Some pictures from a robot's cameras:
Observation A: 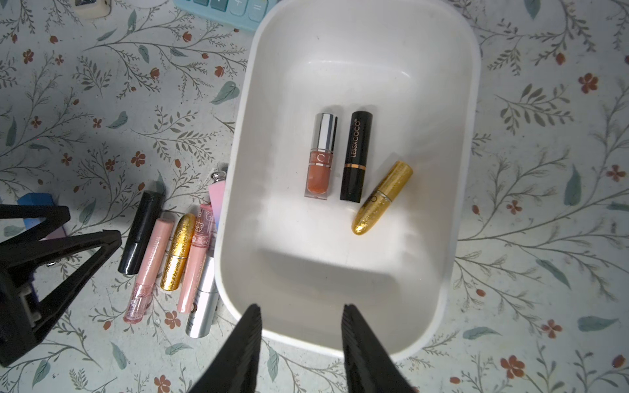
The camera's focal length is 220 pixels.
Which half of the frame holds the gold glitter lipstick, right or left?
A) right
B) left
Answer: B
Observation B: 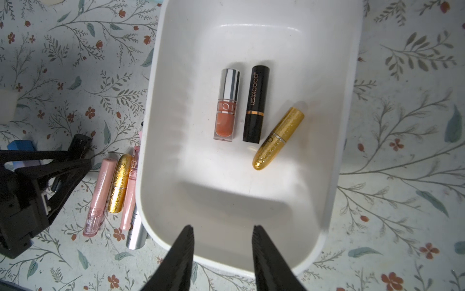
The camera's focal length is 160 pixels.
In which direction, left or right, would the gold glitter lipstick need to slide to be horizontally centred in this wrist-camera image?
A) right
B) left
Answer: A
